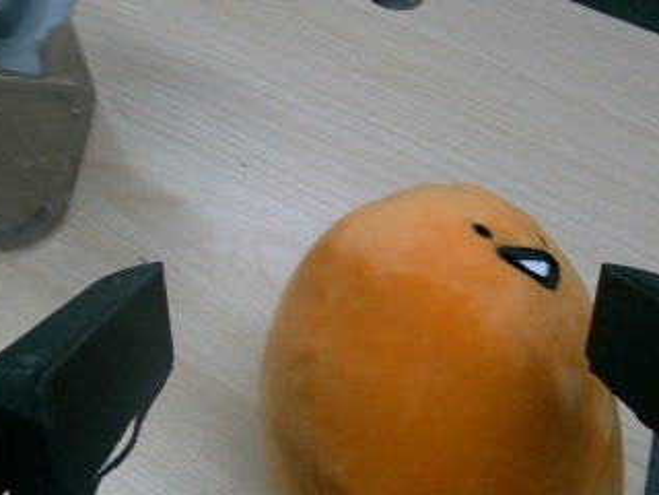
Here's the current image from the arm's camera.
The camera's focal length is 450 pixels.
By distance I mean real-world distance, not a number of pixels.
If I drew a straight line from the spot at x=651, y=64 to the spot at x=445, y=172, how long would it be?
21.5 centimeters.
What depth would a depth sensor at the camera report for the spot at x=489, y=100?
31.0 centimeters.
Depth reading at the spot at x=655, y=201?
27.5 centimeters.
